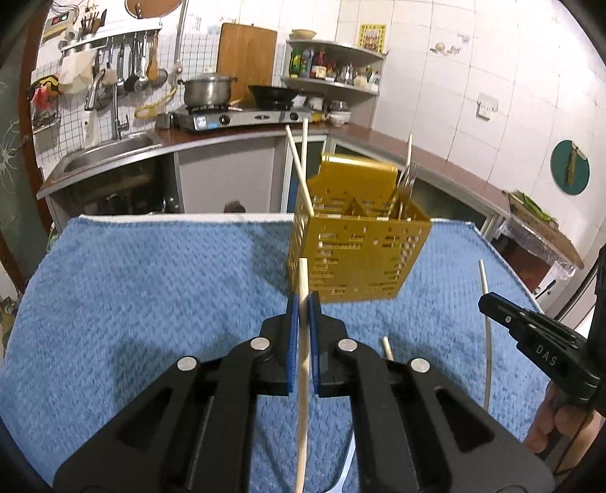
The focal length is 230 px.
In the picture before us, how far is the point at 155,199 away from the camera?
3.654 feet

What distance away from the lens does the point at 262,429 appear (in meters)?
0.161

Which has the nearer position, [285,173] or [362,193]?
[362,193]

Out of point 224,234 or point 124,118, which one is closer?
point 224,234

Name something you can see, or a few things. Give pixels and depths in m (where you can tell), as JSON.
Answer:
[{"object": "metal fork", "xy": [407, 178], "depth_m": 0.276}, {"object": "pale wooden chopstick", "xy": [302, 364]}, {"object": "blue textured cloth", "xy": [151, 296], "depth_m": 0.251}, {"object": "yellow perforated plastic utensil caddy", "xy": [360, 254], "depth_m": 0.250}]

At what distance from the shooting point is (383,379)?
5.7 centimetres

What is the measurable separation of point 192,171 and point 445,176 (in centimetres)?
115.6

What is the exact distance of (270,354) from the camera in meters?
0.073

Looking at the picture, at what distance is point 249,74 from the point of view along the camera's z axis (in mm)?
1263

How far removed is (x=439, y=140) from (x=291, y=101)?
103.3cm

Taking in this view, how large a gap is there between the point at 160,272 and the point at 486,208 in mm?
1161

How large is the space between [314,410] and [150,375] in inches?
6.67

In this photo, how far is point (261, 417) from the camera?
6.69 inches

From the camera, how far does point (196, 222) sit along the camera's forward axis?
381 millimetres

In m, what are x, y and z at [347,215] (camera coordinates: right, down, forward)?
(0.060, -0.035, 0.307)

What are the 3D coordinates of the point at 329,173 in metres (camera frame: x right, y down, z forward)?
(0.031, -0.080, 0.267)

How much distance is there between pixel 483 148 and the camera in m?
1.102

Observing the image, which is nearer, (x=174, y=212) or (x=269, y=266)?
(x=269, y=266)
